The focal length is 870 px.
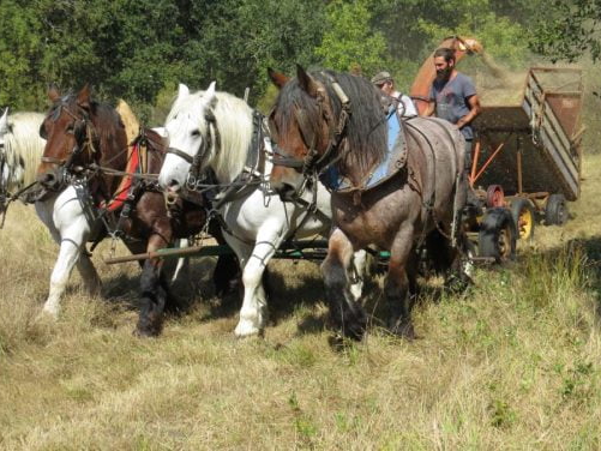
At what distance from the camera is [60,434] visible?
488cm

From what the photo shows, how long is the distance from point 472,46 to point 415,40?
121 feet

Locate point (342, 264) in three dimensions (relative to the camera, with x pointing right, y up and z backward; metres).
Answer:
(0.29, -0.27, -5.91)

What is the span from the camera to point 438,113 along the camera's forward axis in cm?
787

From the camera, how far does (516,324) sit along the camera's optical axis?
5517 mm

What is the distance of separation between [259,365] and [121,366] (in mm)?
1088

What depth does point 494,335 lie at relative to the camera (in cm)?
532

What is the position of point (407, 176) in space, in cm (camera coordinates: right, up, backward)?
(73, 33, -596)

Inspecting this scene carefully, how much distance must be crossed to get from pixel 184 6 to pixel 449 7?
1661 cm

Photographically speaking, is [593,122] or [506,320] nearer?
[506,320]

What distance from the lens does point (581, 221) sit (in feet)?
41.2

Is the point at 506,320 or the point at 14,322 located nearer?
the point at 506,320

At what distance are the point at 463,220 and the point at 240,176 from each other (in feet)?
6.30

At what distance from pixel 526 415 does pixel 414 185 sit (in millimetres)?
2151

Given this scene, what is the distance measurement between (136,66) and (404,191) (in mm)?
15964

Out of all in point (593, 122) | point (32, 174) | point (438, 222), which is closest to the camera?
point (438, 222)

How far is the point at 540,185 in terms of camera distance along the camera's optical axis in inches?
469

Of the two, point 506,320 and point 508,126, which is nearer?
point 506,320

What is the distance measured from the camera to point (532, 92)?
1063 centimetres

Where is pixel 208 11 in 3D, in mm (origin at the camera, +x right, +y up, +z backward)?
(-2385, 5532, -22496)

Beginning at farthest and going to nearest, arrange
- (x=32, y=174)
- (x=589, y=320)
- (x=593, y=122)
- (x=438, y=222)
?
(x=593, y=122) → (x=32, y=174) → (x=438, y=222) → (x=589, y=320)

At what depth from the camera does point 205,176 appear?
6.93 metres

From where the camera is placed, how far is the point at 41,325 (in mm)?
7354
